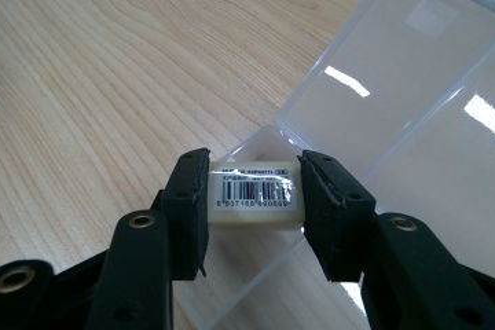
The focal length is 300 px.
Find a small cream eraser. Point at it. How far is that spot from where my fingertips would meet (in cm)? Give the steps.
Where the fingertips would meet: pixel (254, 182), depth ≈ 11.2 cm
Small cream eraser: pixel (253, 193), depth ≈ 9.5 cm
Forward = object depth − fingertip depth = 9.5 − 11.2 = -1.7 cm
Right of the fingertips ≈ -0.1 cm
Down from the fingertips ≈ 0.2 cm
Straight-line distance = √(forward² + right² + down²) = √((-1.7)² + (-0.1)² + 0.2²) = 1.7 cm
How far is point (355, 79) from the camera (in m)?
0.111
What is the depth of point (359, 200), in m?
0.071
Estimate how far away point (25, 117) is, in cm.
14.9
